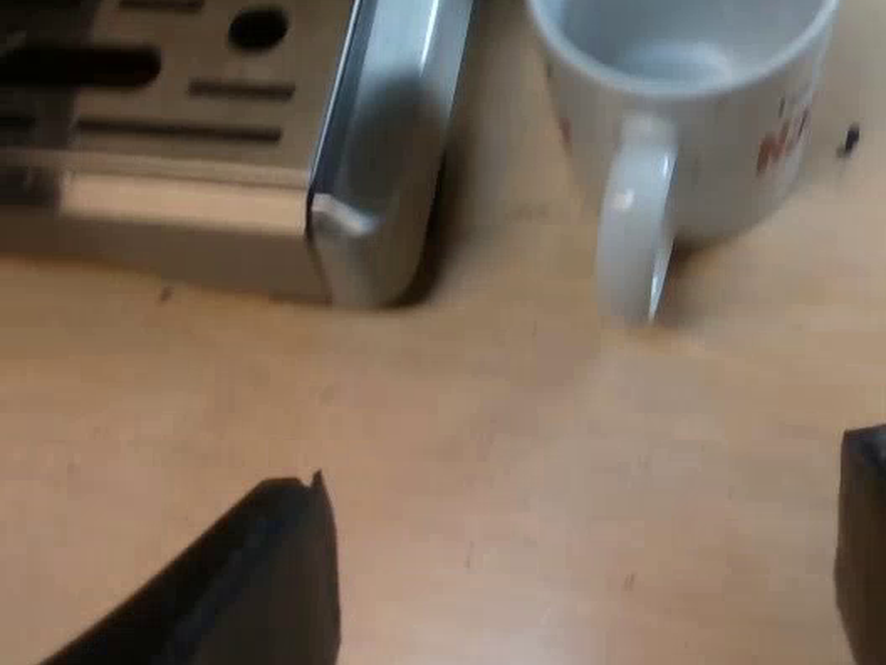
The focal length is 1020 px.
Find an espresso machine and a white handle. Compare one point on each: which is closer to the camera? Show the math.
Espresso machine: pixel (232, 47), depth ≈ 31.7 cm
White handle: pixel (635, 235), depth ≈ 25.9 cm
Depths: 25.9 < 31.7
Closer: white handle
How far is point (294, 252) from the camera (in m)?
0.306
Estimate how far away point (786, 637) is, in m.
0.296
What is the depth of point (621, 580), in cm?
30.6
